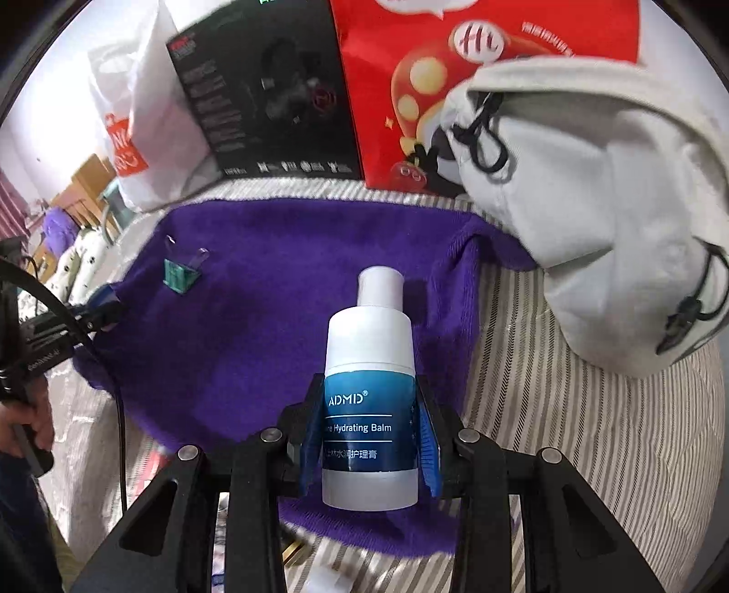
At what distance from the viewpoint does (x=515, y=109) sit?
98mm

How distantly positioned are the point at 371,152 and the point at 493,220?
124 mm

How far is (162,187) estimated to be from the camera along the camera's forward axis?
0.288 m

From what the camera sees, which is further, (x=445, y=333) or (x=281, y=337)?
(x=281, y=337)

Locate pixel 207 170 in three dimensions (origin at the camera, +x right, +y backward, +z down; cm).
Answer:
(-22.8, -31.0, -19.7)

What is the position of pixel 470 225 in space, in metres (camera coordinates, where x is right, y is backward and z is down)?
(0.066, -0.170, -0.056)

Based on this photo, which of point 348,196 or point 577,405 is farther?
point 348,196

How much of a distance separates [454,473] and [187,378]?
0.205 metres

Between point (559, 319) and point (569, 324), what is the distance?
0.011 metres

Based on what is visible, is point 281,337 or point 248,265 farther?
point 248,265

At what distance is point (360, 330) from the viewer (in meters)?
0.102

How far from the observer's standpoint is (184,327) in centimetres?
20.7

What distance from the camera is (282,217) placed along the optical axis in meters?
0.224

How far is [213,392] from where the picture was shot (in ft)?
0.575

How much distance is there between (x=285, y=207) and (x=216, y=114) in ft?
0.585

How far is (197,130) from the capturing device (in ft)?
0.840

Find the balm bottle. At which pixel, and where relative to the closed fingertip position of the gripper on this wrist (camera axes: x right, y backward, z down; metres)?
(370,388), offset (-0.001, 0.038, -0.010)

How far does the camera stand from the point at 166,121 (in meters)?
0.214
